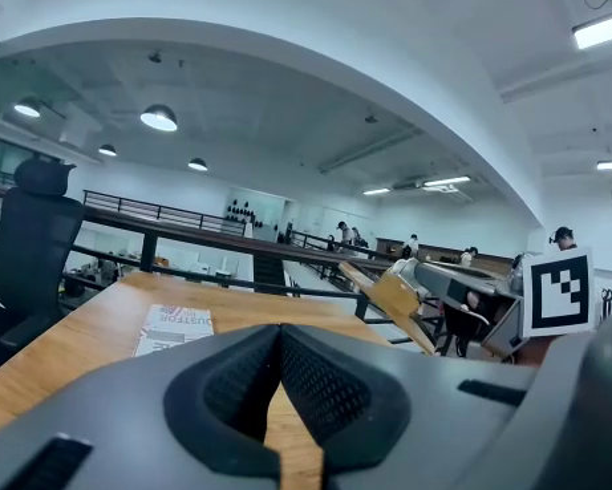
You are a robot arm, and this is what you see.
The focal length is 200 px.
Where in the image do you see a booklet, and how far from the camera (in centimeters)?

175,327, 42 cm

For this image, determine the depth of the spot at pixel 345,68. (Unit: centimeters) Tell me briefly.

110 cm, roughly.

